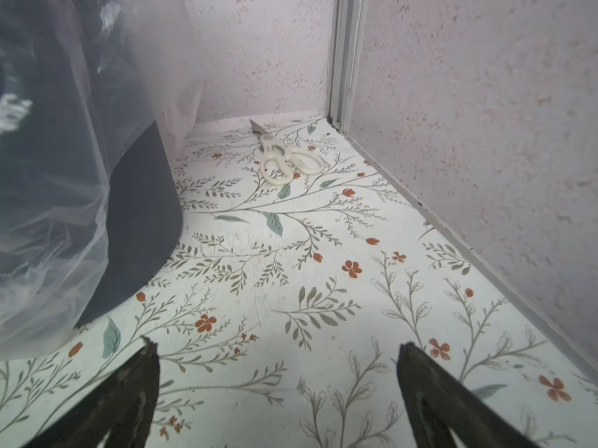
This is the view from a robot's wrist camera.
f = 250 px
Which has more distance from the camera: point (560, 153) or point (421, 368)?
=> point (560, 153)
Which has more distance from the camera: point (508, 50) or point (456, 189)?
=> point (456, 189)
Which has more distance from the camera: point (231, 375) or point (350, 202)?
=> point (350, 202)
In this picture, how far from the camera is point (523, 298) (metres)? Round it. Number only.
=> 0.24
